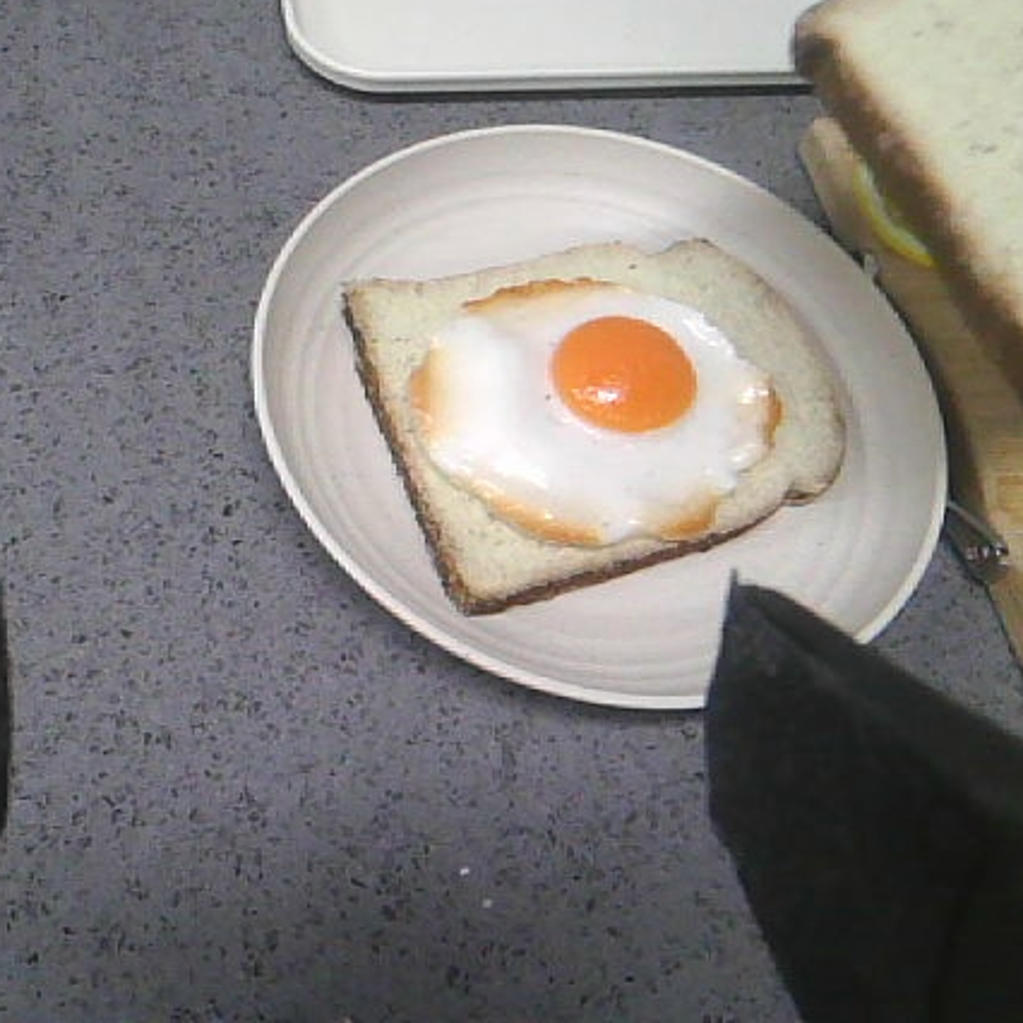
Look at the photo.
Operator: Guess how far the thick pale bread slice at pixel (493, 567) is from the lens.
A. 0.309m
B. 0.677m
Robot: A
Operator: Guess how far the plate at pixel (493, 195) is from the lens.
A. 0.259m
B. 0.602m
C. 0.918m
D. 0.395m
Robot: D
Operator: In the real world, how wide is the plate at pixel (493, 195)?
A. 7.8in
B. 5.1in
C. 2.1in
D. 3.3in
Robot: A
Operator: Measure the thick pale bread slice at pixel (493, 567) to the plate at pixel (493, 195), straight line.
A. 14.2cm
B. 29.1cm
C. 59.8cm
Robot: A
